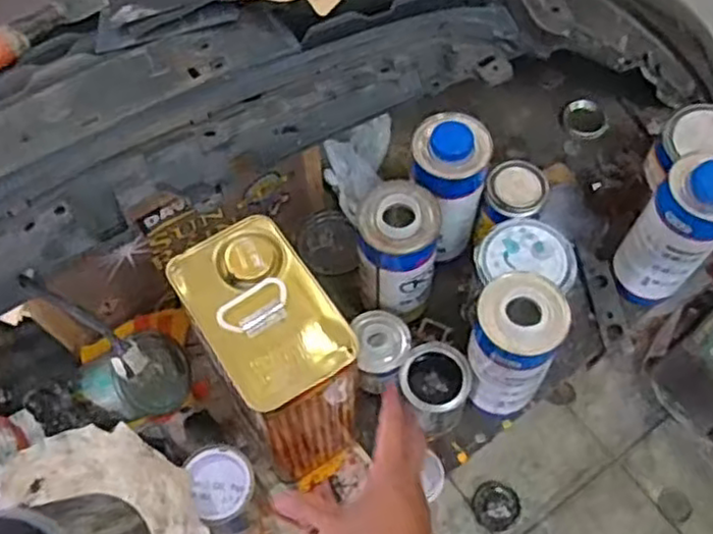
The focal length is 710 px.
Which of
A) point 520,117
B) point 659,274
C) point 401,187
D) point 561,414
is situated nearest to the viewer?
point 401,187

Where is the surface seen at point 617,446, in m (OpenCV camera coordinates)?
(0.557, 0.383, 1.507)

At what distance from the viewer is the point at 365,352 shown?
0.769 meters

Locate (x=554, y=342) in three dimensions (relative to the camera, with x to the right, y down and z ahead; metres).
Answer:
(0.178, 0.068, 0.635)

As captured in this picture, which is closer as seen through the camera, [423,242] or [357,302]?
[423,242]

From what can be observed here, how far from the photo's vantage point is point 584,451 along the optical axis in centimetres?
147.1

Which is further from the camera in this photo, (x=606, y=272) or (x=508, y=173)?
(x=606, y=272)

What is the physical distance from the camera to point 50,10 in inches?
29.09

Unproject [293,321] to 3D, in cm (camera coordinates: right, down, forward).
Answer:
(-5.3, 4.6, 60.0)

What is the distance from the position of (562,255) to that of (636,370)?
37.69 inches

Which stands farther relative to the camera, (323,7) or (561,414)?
(561,414)

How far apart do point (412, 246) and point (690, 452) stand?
1.140 metres

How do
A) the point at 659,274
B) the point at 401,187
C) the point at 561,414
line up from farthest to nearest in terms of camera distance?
the point at 561,414, the point at 659,274, the point at 401,187

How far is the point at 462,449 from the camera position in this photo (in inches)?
31.29

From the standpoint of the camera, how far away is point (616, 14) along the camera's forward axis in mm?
849

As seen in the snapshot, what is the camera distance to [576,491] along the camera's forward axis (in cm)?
146.1

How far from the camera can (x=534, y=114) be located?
1009 mm

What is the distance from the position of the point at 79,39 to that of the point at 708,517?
1.474 metres

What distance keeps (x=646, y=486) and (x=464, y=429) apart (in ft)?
2.882

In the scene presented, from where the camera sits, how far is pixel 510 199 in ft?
2.593

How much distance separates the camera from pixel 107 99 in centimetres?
65.0

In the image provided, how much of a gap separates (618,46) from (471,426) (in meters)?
0.495

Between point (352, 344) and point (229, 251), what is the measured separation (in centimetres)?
13.8
